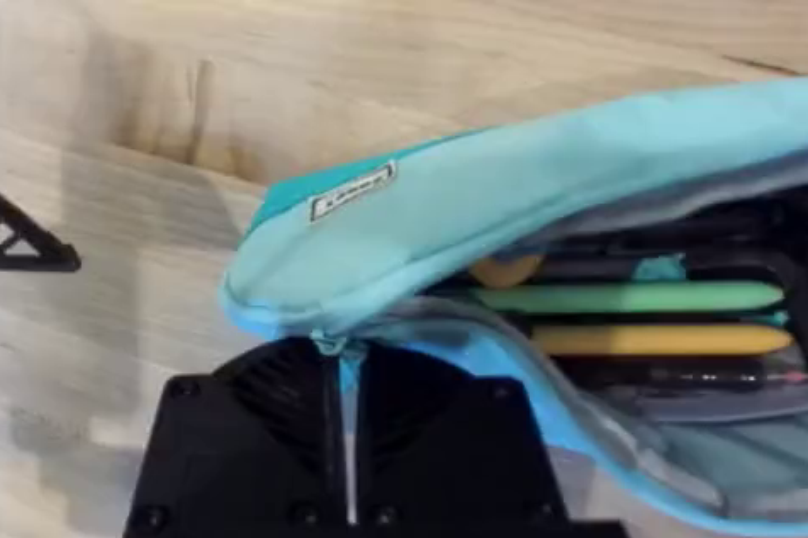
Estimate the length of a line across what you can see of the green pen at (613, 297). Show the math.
True size ≈ 9.9 cm
Opposite edges: (481, 301), (783, 294)
Size in pixels = √((783 − 481)² + (301 − 294)²) = 302 px
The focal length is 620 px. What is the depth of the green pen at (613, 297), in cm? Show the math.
Depth = focal length × true size / size in pixels = 620 × 9.9 / 302 = 20.3 cm
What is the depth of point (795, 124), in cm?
18.1
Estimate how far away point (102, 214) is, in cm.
28.8
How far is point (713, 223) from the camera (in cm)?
20.8
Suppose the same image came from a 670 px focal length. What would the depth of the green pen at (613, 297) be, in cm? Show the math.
Depth = focal length × true size / size in pixels = 670 × 9.9 / 302 = 22.0 cm
